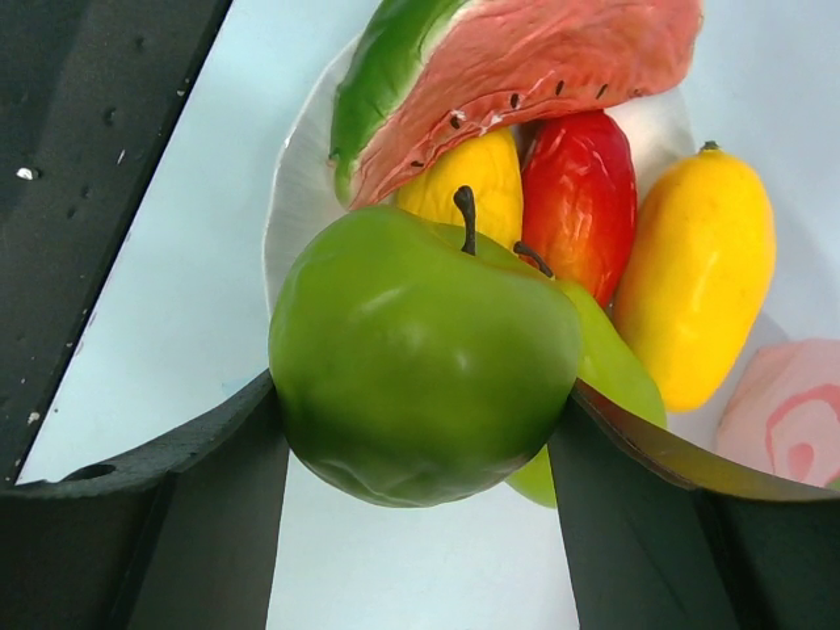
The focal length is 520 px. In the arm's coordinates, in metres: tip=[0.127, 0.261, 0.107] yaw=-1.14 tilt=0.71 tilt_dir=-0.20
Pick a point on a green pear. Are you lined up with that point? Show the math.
Green pear: pixel (420, 355)
Where the gripper would land if it went straight down: (421, 376)
Offset right in the image ≈ -0.017 m
Offset up in the image ≈ 0.024 m
Image right, in the arm's axes = (cos(yaw), sin(yaw)) = (cos(-1.14), sin(-1.14)) = (0.418, -0.909)
Image up, in the arm's axes = (-sin(yaw), cos(yaw)) = (0.909, 0.418)
Move = offset right × image right + offset up × image up = -0.017 × (0.418, -0.909) + 0.024 × (0.909, 0.418) = (0.015, 0.025) m
Target = tip + move = (0.127, 0.261) + (0.015, 0.025) = (0.142, 0.286) m
Distance to move = √(0.015² + 0.025²) = 0.029 m
Lined up (within 0.02 m)? 0.029 ≥ 0.02, so no
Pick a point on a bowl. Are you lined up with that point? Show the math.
Bowl: pixel (295, 145)
Where the gripper would land if it went straight down: (421, 376)
Offset right in the image ≈ -0.018 m
Offset up in the image ≈ 0.064 m
Image right, in the arm's axes = (cos(yaw), sin(yaw)) = (cos(-1.14), sin(-1.14)) = (0.418, -0.909)
Image up, in the arm's axes = (-sin(yaw), cos(yaw)) = (0.909, 0.418)
Move = offset right × image right + offset up × image up = -0.018 × (0.418, -0.909) + 0.064 × (0.909, 0.418) = (0.051, 0.043) m
Target = tip + move = (0.127, 0.261) + (0.051, 0.043) = (0.178, 0.304) m
Distance to move = √(0.051² + 0.043²) = 0.067 m
Lined up (within 0.02 m)? 0.067 ≥ 0.02, so no
